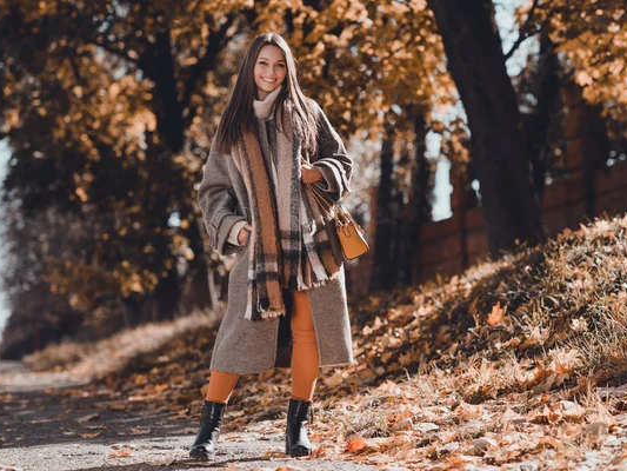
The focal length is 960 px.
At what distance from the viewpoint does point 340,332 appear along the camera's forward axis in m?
4.65

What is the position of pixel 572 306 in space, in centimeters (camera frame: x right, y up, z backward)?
(174, -48, -645)

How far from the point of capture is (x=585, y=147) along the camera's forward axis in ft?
38.8

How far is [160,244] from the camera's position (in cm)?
1636

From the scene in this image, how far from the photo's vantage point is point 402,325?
8395mm

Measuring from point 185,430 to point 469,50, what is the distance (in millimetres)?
4532

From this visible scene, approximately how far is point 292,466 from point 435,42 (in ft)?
23.6

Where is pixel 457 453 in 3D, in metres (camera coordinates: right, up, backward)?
(0.65, -0.99, -4.33)

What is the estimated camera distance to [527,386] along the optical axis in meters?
5.42

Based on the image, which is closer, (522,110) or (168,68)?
(522,110)

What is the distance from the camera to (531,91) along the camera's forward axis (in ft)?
43.7

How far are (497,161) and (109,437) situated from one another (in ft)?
14.6

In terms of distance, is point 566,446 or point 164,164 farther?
point 164,164

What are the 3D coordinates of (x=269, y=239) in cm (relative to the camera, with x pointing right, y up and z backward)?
(-21, -2, -452)

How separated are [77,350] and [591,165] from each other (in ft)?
48.3

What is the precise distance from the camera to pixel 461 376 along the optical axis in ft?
19.7

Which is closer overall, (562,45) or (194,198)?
(562,45)

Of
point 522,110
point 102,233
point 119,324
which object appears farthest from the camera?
point 119,324

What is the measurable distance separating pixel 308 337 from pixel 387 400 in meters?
1.62

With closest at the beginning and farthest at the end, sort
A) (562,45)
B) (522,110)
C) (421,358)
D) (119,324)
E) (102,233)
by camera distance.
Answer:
(421,358) → (562,45) → (522,110) → (102,233) → (119,324)

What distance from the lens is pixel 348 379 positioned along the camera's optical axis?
24.2ft

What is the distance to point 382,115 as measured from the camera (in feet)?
35.4

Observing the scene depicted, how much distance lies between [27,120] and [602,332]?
1249 centimetres
